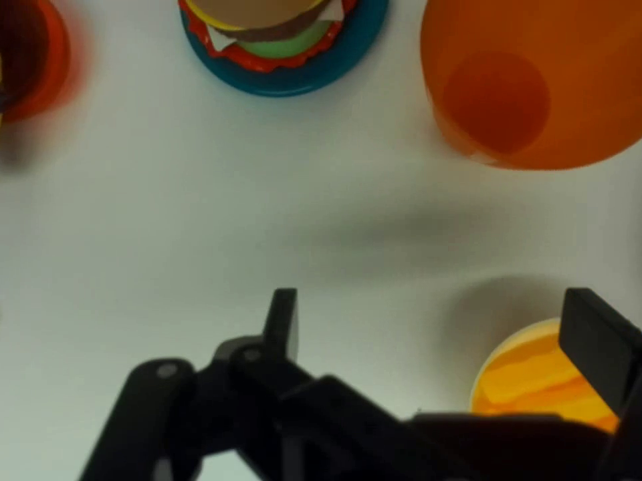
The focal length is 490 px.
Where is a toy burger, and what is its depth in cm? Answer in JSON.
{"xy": [263, 41], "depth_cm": 18.8}
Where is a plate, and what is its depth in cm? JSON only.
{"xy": [290, 82], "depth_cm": 21.5}
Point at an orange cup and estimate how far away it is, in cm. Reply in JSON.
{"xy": [554, 74], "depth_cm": 20.6}
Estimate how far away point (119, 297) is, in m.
0.243
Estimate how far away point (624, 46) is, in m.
0.163
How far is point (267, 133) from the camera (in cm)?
23.3
